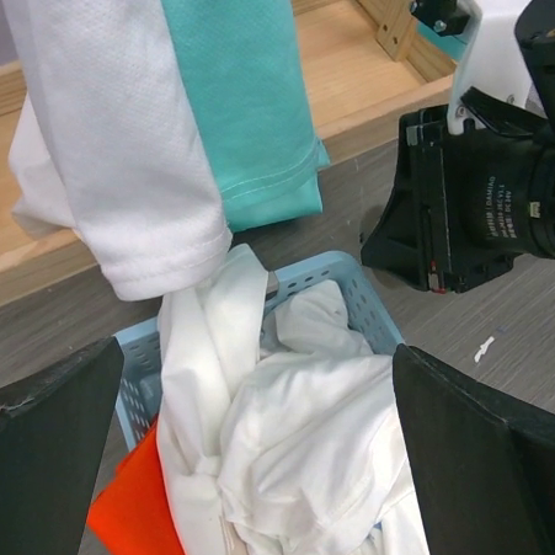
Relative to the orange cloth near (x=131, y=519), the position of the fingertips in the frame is higher.
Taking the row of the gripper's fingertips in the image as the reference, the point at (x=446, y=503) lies below it.
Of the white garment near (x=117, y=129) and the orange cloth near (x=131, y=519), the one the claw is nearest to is the white garment.
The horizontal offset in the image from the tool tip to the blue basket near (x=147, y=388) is 9.9 centimeters left.
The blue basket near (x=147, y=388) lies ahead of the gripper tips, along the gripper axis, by 12.3 centimeters.
